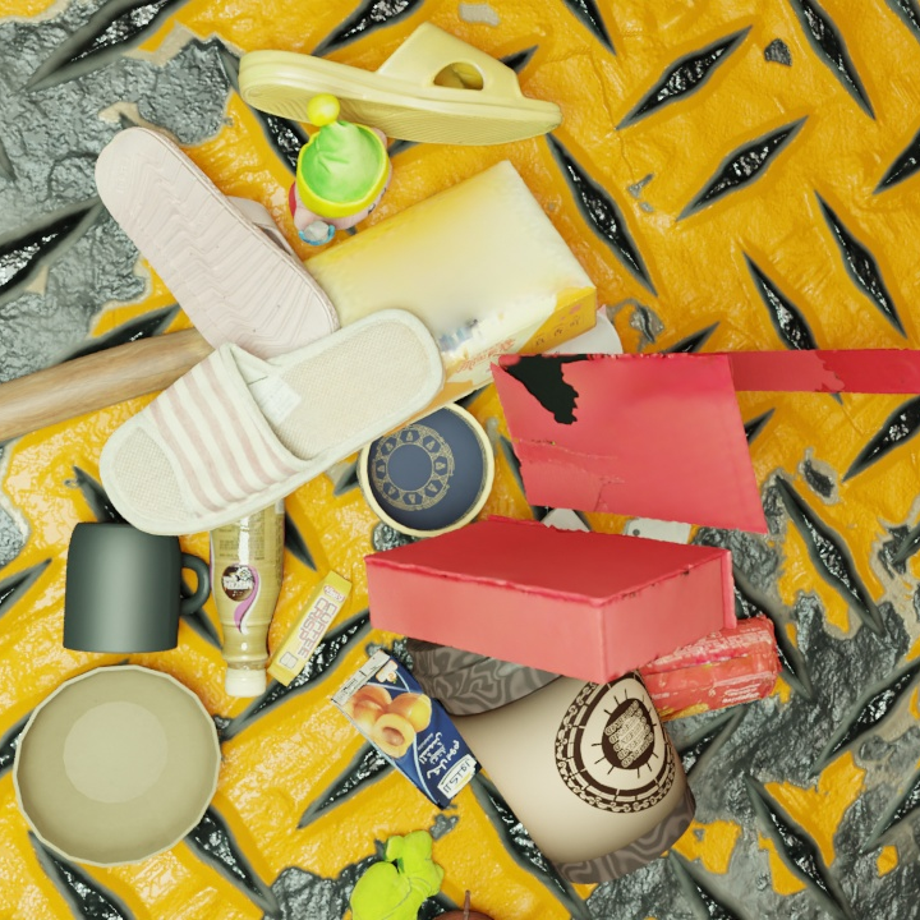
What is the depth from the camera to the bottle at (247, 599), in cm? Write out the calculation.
Opposite edges: (252, 514), (252, 697)
True size parallel to the image plane: about 14.6 cm
Size in pixels = 697 - 514 = 183 px
Focal length: about 1170 px
Distance from the camera = focal length * true size / size in pixels = 1170 * 14.6 / 183 = 93.3 cm
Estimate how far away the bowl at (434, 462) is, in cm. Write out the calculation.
Opposite edges: (369, 505), (491, 444)
True size parallel to the image plane: about 11.3 cm
Size in pixels = sqrt((491 - 369)^2 + (505 - 444)^2) = 136 px
Distance from the camera = focal length * true size / size in pixels = 1170 * 11.3 / 136 = 97.2 cm
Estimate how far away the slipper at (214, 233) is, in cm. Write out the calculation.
Opposite edges: (125, 129), (292, 351)
True size parallel to the image plane: about 21.7 cm
Size in pixels = sqrt((292 - 125)^2 + (351 - 129)^2) = 278 px
Distance from the camera = focal length * true size / size in pixels = 1170 * 21.7 / 278 = 91.3 cm
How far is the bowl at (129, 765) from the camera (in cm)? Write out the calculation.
Opposite edges: (15, 765), (220, 765)
True size parallel to the image plane: about 15.9 cm
Size in pixels = 220 - 15 = 205 px
Distance from the camera = focal length * true size / size in pixels = 1170 * 15.9 / 205 = 90.7 cm
